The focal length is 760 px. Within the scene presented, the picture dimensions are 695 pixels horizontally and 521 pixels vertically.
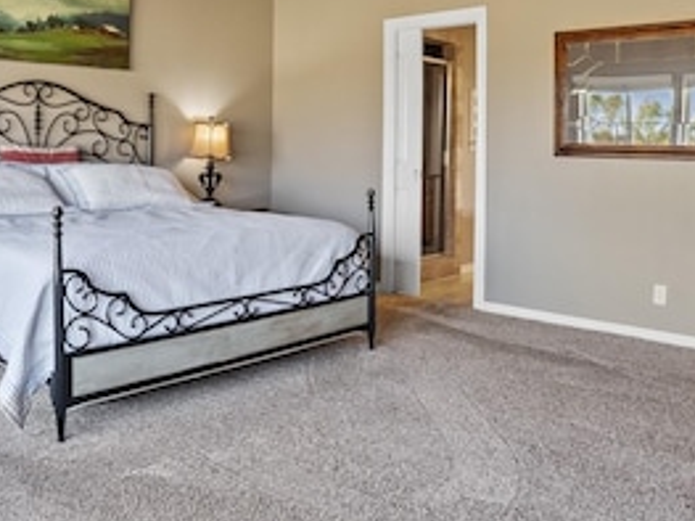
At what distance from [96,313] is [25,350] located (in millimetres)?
323

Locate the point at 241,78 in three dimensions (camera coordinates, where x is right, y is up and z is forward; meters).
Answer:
(-0.96, 1.64, 6.62)

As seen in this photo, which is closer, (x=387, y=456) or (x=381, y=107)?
(x=387, y=456)

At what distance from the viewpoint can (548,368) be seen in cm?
447

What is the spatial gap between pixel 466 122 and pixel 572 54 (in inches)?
123

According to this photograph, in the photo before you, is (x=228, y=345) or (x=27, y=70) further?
(x=27, y=70)

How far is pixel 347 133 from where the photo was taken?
6.54m

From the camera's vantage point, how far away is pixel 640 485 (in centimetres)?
305

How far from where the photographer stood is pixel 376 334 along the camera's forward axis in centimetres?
486

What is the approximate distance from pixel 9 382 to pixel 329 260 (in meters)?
1.82

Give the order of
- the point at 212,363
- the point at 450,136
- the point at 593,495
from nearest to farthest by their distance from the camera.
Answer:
1. the point at 593,495
2. the point at 212,363
3. the point at 450,136

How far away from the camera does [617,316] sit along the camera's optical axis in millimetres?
5339

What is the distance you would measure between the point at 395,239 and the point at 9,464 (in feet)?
13.7

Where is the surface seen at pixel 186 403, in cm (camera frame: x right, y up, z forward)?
(-77, -65, 359)

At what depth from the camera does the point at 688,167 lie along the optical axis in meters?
4.97

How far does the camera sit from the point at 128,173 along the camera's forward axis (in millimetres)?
5161

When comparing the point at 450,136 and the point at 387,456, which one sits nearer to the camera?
the point at 387,456

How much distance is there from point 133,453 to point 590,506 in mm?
1649

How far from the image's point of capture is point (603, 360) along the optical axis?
184 inches

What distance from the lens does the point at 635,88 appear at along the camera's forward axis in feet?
16.7

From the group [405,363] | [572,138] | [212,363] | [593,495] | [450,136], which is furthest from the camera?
[450,136]

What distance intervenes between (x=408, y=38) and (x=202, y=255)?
3.33 meters

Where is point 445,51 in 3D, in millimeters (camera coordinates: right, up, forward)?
(1008, 2248, 8130)
